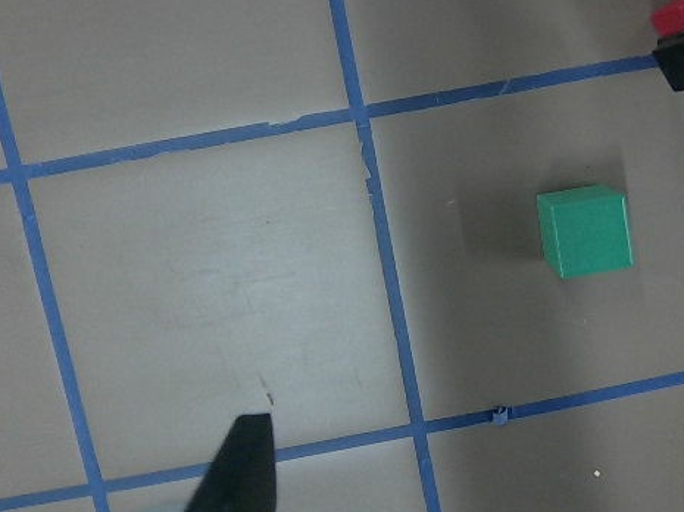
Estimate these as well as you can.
The camera is separated from the green block by 44.0cm.
The green block is roughly 5.8cm across.
